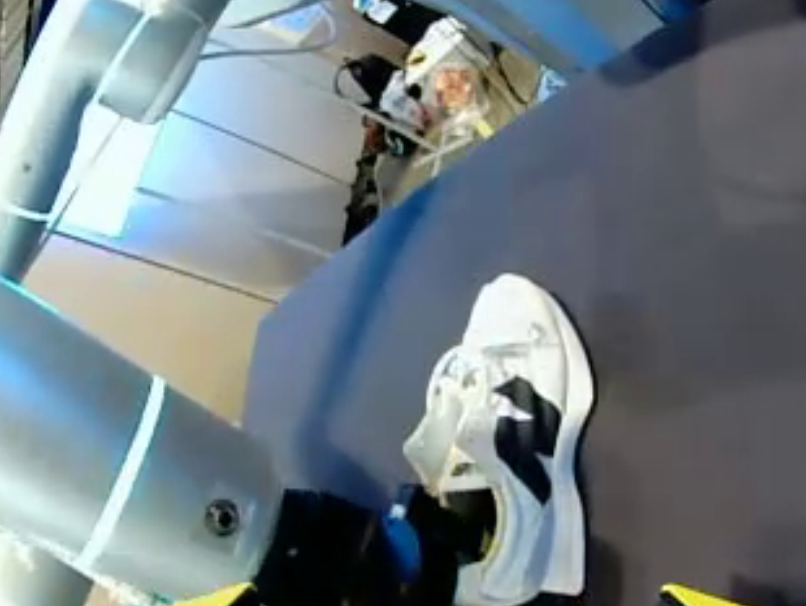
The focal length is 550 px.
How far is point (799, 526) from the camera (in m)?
0.286
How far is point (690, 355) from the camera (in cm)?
38.0
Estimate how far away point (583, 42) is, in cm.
77.6
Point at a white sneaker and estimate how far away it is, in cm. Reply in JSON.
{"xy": [508, 399], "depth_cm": 40.8}
